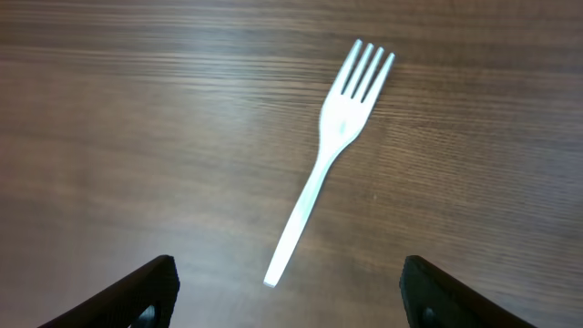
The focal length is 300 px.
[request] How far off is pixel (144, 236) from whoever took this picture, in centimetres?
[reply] 22.0
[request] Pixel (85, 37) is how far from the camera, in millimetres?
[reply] 196
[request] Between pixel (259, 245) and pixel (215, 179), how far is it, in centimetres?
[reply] 5.5
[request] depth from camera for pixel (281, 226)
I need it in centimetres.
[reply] 20.1
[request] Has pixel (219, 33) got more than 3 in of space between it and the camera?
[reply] yes
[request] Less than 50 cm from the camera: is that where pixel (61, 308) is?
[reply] yes
